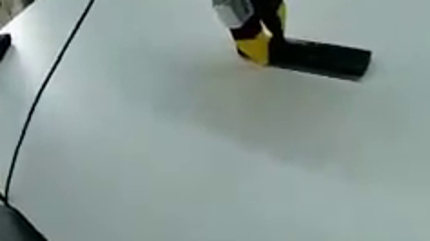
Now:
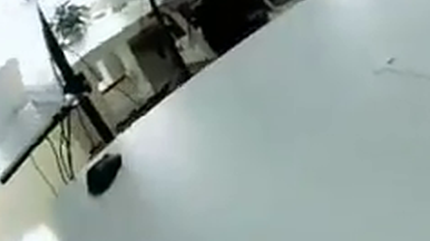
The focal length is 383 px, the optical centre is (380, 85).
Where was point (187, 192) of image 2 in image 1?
[75, 52]
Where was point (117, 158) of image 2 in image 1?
[6, 37]
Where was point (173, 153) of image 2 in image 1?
[61, 27]
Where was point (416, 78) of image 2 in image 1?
out of view
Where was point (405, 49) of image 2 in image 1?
out of view
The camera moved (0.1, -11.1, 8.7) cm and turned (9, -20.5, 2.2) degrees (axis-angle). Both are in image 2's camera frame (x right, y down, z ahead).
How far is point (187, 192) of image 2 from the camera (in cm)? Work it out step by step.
In image 1: (75, 52)
Lens distortion: too large to triangulate
Estimated depth ~ 48.7 cm
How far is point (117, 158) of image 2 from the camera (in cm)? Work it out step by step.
In image 1: (6, 37)
Lens distortion: too large to triangulate
Estimated depth ~ 58.9 cm
